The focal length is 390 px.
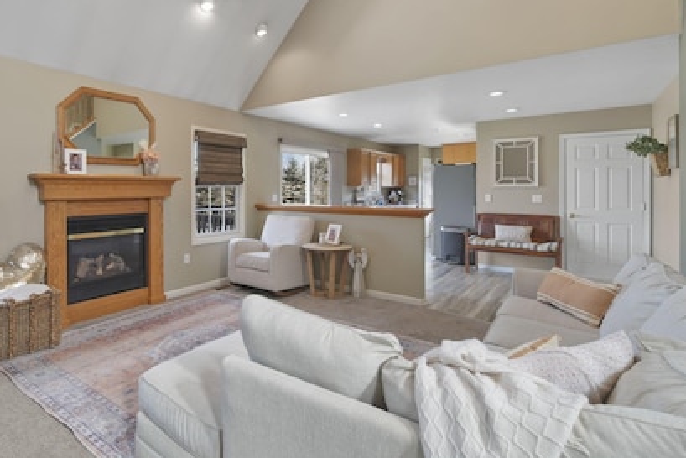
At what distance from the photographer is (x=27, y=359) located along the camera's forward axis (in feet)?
8.26

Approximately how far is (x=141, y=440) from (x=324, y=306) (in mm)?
2693

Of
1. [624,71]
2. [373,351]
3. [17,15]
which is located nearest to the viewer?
[373,351]

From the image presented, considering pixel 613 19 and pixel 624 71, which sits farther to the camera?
pixel 624 71

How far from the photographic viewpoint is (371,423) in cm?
110

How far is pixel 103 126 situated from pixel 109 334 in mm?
1963

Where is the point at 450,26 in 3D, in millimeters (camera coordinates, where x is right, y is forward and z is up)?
(897, 3559, 1819)

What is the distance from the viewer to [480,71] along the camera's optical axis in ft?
11.8

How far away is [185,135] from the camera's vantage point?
4221 millimetres

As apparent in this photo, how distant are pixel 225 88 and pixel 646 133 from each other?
200 inches

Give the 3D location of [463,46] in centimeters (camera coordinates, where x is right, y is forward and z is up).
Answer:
(99, 353, 161)

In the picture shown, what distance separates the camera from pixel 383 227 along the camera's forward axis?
14.9 ft

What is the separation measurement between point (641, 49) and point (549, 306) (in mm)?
2070

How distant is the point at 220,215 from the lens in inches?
194

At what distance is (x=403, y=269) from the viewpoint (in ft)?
14.8

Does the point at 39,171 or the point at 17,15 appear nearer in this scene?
the point at 17,15

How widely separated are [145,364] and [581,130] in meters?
5.87

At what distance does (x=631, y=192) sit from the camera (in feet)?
18.5

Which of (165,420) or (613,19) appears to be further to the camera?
(613,19)

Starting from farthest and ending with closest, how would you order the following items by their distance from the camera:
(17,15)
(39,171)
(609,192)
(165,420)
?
(609,192)
(39,171)
(17,15)
(165,420)

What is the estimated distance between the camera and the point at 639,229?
18.5ft

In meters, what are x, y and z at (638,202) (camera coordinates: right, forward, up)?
(3.48, 5.62, 0.39)

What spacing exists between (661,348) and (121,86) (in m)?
4.19
